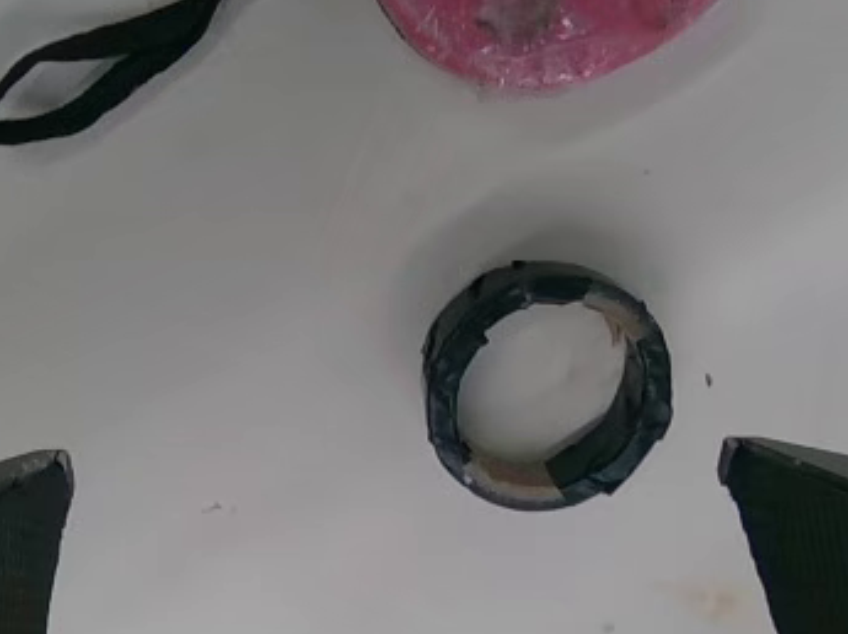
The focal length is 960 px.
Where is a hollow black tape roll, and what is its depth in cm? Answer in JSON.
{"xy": [591, 465], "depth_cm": 17.0}
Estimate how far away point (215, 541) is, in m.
0.190
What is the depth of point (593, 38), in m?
0.139
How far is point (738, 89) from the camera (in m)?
0.160
